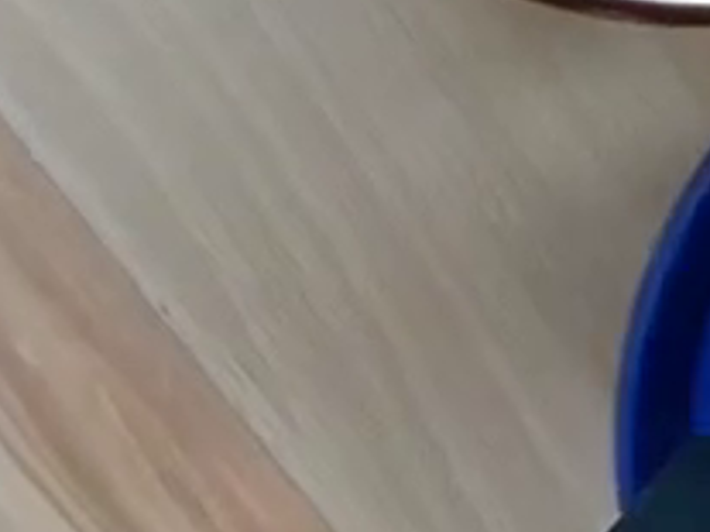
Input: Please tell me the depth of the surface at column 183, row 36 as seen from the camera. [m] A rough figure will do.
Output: 0.33 metres
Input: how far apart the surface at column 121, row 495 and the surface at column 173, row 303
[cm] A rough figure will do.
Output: 6 centimetres
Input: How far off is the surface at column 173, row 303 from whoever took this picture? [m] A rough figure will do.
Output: 0.34 metres
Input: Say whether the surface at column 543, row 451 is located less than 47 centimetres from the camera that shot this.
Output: yes
